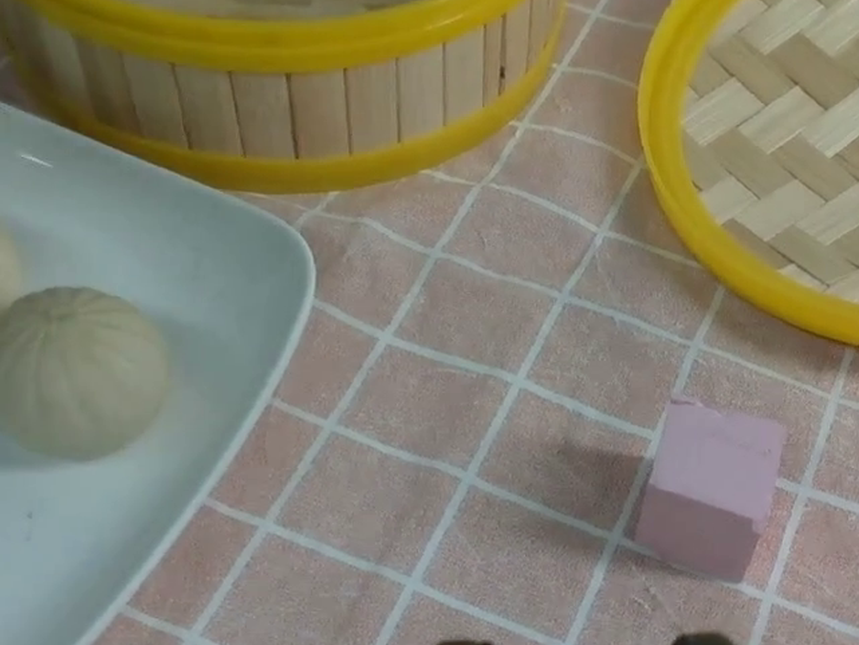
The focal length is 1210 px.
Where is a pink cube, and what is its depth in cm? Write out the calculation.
Pixel: (721, 448)
Opposite edges: (687, 569), (732, 413)
Size in pixels = √((732 − 687)² + (569 − 413)²) = 162 px
Physical size ≈ 4.8 cm
Depth = focal length × physical size ÷ size in pixels = 1210 × 4.8 ÷ 162 = 35.9 cm
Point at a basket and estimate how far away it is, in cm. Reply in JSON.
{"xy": [292, 48], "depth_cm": 40.0}
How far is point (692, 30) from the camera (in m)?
0.487
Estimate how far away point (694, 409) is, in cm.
35.4
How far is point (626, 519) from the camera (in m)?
0.371
